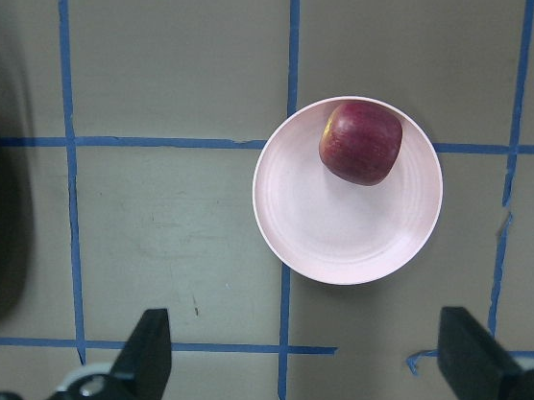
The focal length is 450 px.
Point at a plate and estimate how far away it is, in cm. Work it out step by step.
Location: (343, 232)
Opposite edges: (253, 190), (442, 190)
Size in the image = 442 − 253 = 189 px
True size ≈ 19.7 cm
Distance from the camera = focal length × true size / size in the image = 450 × 19.7 / 189 = 46.9 cm
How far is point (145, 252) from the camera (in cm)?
51.0
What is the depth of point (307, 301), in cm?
51.8
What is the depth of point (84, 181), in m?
0.497
